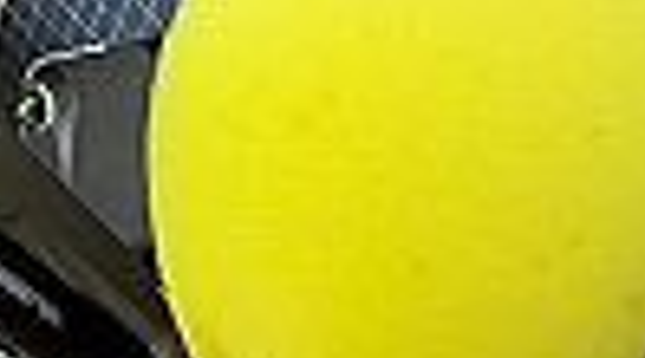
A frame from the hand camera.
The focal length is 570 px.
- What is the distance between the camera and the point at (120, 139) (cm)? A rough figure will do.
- 53cm
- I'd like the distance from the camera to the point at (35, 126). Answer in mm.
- 592mm
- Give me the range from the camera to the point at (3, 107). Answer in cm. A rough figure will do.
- 111cm
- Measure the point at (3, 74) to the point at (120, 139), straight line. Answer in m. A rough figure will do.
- 0.75m
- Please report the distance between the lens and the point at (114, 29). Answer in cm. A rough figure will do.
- 90cm
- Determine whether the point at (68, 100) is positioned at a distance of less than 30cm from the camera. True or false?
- False
